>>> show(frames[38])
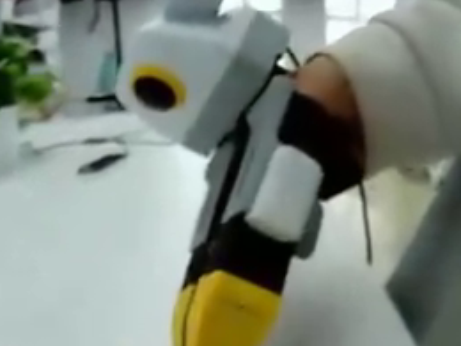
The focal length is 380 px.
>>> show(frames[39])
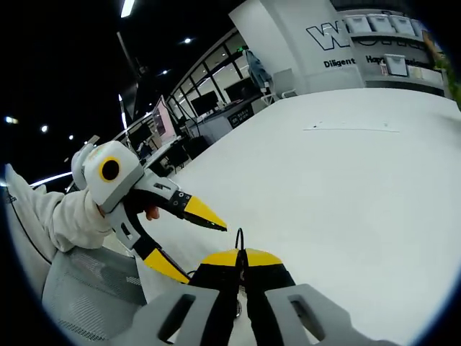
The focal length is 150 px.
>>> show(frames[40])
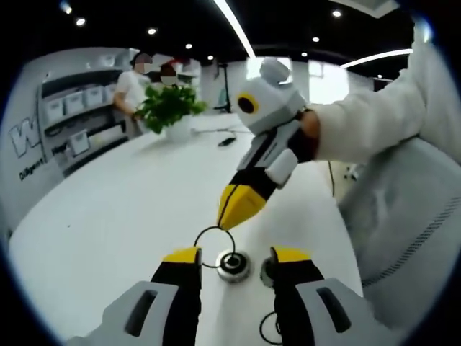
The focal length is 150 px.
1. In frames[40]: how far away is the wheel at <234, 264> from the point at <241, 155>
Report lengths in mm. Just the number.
383
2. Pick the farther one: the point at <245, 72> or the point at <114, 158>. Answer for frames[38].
point at <114, 158>
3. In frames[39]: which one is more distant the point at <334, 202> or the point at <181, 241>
point at <181, 241>
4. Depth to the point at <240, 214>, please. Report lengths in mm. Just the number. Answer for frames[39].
262
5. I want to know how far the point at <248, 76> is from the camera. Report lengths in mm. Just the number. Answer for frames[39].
2978
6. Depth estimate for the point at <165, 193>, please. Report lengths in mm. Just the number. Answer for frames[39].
161
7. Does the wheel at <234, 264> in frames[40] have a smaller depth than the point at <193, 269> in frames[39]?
Yes.
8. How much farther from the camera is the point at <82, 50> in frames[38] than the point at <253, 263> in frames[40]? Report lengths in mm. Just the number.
4201
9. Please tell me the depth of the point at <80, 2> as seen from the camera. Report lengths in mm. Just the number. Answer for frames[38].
4315
